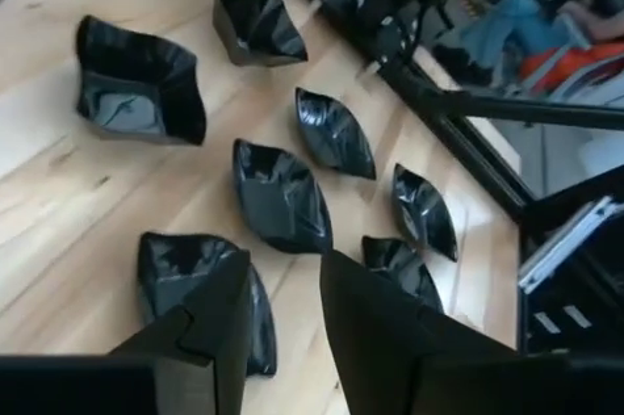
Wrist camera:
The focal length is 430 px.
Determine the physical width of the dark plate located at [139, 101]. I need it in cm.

7.7

